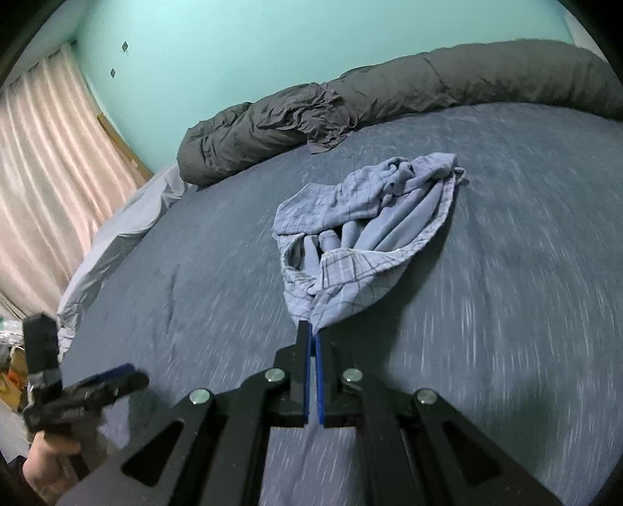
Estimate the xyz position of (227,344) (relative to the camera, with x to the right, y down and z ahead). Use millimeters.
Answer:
(-88, 76, 228)

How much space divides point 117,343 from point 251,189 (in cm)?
45.8

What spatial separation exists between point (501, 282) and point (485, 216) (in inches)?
3.28

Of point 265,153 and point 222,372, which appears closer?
point 222,372

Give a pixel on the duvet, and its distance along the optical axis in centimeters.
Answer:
(448, 90), 37.1 centimeters

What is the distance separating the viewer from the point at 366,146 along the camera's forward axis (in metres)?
0.427

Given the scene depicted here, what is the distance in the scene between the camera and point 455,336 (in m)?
0.141

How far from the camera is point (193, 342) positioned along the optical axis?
0.253m

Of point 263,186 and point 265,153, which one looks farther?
point 265,153

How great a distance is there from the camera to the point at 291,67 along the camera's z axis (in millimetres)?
709

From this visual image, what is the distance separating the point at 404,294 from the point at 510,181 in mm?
209

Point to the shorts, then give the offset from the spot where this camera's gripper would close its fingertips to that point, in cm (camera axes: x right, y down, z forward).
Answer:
(374,234), offset (4.8, -6.6, 5.9)

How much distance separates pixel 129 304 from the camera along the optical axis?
44.2 cm

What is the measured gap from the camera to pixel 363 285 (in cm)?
13.9

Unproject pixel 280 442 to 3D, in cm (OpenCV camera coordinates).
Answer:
(-2.4, 12.4, 14.0)

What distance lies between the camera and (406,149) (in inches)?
14.03

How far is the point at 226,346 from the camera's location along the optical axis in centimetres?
22.7

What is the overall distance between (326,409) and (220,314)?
229mm

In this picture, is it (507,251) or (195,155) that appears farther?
(195,155)
